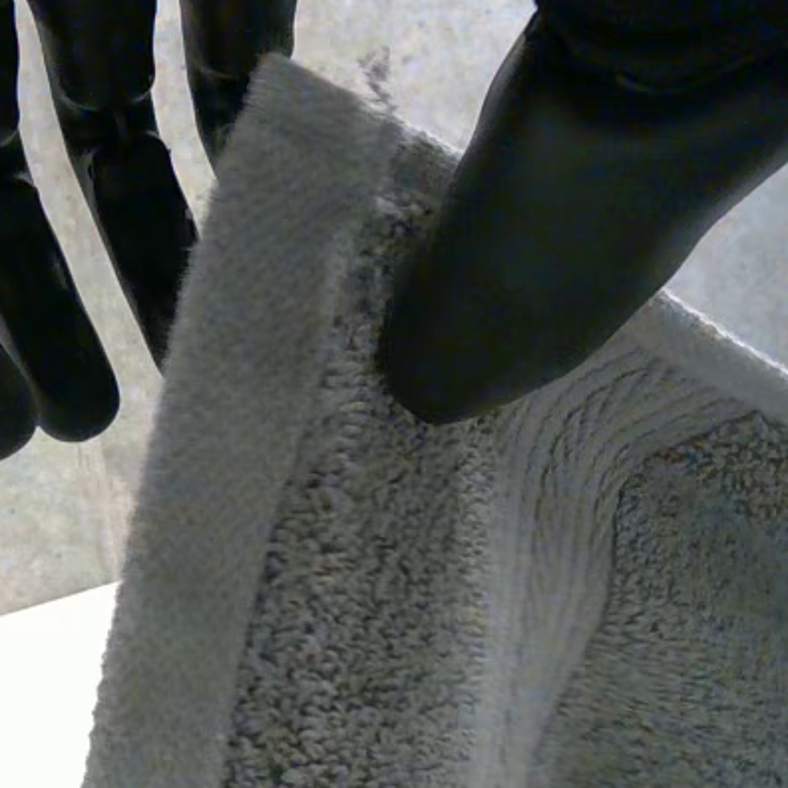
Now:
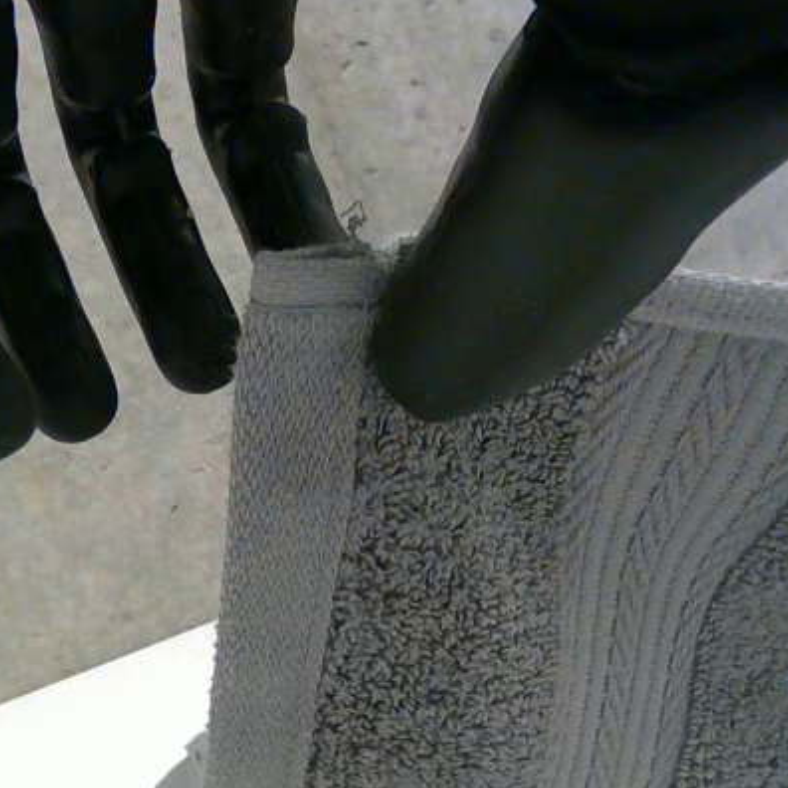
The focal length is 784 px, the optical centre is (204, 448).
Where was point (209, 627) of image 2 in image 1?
out of view
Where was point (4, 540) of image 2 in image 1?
out of view
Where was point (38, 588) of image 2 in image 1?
out of view
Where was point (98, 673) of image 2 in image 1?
out of view
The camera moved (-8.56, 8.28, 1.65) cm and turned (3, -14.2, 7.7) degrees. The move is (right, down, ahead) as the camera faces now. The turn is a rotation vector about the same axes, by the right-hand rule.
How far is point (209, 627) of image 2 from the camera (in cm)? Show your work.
Match in image 1: out of view, so can't triangulate
Depth by eye ≈ 64.0 cm
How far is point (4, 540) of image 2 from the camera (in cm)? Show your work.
Match in image 1: out of view, so can't triangulate
Depth by eye ≈ 62.6 cm
